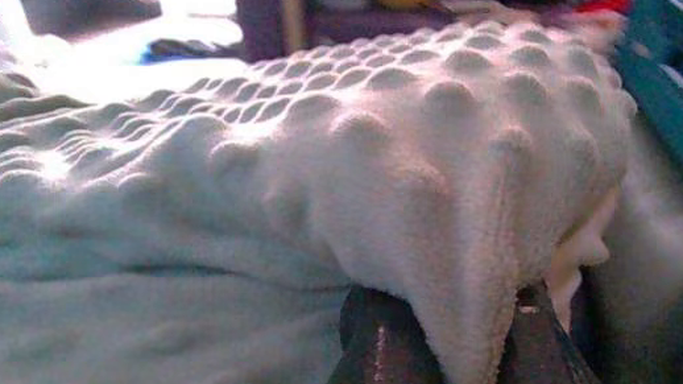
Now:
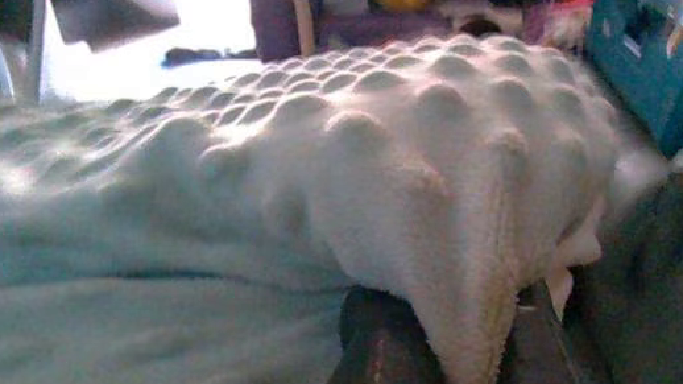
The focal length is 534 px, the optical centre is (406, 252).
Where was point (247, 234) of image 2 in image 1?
moved
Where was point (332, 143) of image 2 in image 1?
moved
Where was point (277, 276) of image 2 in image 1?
moved
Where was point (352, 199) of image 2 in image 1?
moved
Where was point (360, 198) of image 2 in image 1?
moved
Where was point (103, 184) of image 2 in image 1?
moved
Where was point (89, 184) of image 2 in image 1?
moved
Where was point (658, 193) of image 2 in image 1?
out of view
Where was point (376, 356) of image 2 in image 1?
on the gripper
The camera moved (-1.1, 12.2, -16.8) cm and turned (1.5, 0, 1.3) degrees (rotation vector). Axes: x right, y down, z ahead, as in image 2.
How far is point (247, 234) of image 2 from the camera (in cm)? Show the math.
In image 1: it moved, so can't triangulate
Depth by eye ~ 10.3 cm
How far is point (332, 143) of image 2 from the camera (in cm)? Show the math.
In image 1: it moved, so can't triangulate
Depth by eye ~ 8.5 cm
